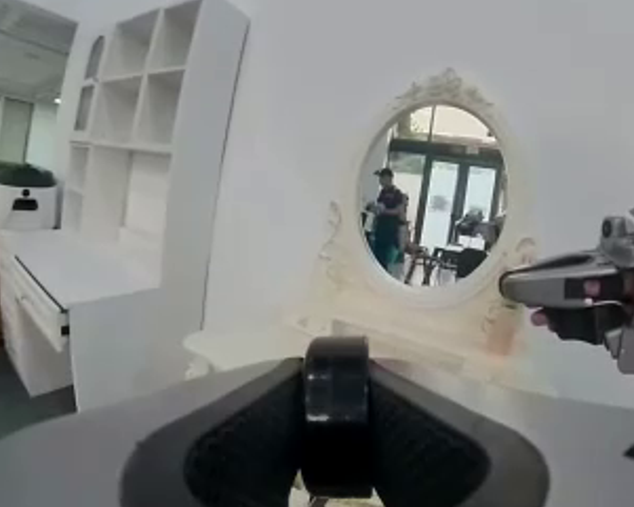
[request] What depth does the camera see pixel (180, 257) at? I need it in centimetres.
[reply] 119.9 centimetres.
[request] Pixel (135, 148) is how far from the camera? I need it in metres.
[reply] 1.157 metres.
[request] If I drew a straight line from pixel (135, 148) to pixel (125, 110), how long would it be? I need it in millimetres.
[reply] 466 millimetres.
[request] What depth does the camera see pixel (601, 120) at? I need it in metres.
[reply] 0.643 metres.
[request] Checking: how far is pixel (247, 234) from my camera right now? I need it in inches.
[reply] 48.6 inches.
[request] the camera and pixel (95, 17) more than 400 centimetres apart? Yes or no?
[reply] No.
